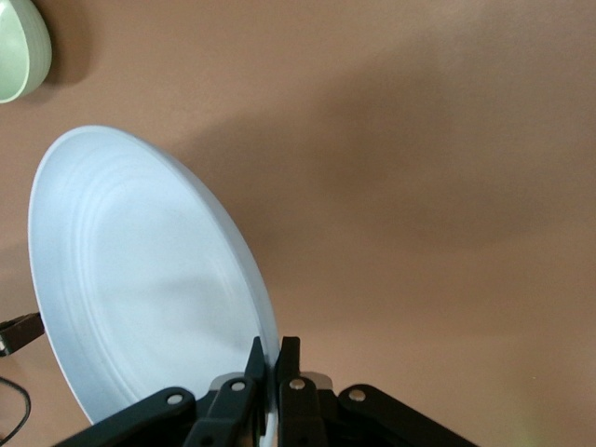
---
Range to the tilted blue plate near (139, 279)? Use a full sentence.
Along the camera's viewing axis, the tilted blue plate near (139, 279) is 8.4 in out.

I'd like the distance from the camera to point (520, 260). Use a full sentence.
In this image, the depth of point (520, 260) is roughly 14.6 in.

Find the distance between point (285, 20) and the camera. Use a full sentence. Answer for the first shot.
Point (285, 20) appears at a camera distance of 13.1 in.

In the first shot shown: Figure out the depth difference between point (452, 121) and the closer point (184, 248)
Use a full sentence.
The difference in camera distance, point (452, 121) minus point (184, 248), is 5.5 in.

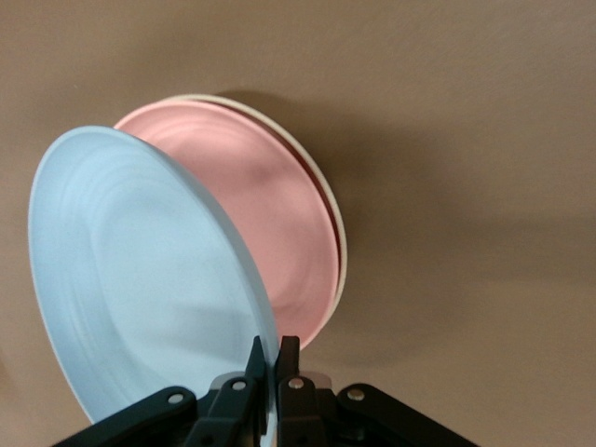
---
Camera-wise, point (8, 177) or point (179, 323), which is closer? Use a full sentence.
Of point (8, 177) and point (179, 323), the lower depth value goes to point (179, 323).

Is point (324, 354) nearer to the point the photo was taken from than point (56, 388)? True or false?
true

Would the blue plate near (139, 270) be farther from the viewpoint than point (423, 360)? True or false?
false

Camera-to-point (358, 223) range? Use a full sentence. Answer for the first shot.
Seen from the camera, point (358, 223) lies at a depth of 15.8 in.

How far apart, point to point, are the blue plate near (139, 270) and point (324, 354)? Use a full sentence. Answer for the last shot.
The Euclidean distance from the blue plate near (139, 270) to point (324, 354) measures 5.8 in.

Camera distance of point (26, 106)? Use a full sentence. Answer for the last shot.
The distance between the lens and point (26, 106) is 12.2 in.

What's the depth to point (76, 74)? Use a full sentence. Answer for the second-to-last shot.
From where the picture was taken, point (76, 74) is about 16.3 in away.

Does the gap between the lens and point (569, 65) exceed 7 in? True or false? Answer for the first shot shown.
true

